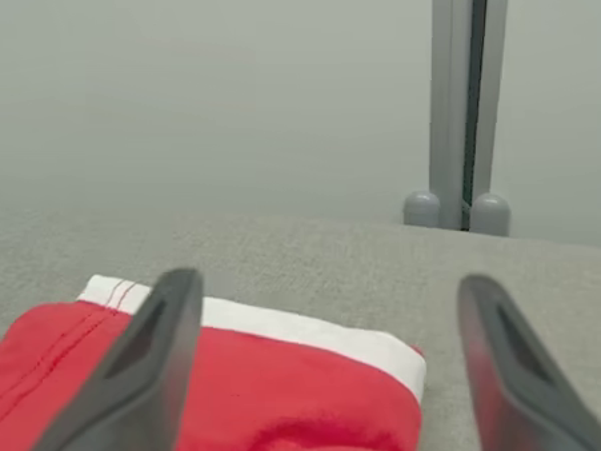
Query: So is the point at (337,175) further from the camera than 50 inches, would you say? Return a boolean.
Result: false
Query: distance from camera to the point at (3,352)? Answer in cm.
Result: Estimated at 21.9 centimetres.
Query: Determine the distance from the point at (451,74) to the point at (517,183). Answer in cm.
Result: Roughly 12.8 centimetres in a straight line.
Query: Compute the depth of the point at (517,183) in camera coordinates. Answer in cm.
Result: Somewhere near 63.6 centimetres.
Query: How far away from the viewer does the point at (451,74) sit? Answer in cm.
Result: Roughly 60.4 centimetres from the viewpoint.
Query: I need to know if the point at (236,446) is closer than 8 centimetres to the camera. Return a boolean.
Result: false
